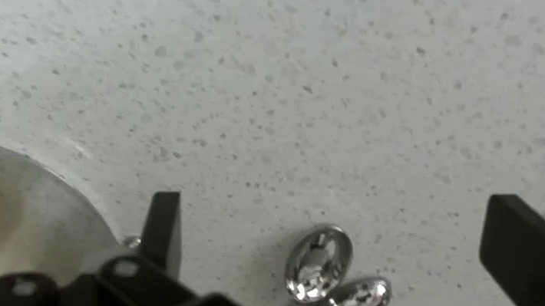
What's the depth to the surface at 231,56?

The camera is 9.2 inches from the surface at 231,56.

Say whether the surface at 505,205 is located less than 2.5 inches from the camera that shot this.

no

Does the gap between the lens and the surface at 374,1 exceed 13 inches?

no

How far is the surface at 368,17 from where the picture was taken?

8.8 inches from the camera.

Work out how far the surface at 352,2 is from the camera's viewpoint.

It's about 8.7 inches away.

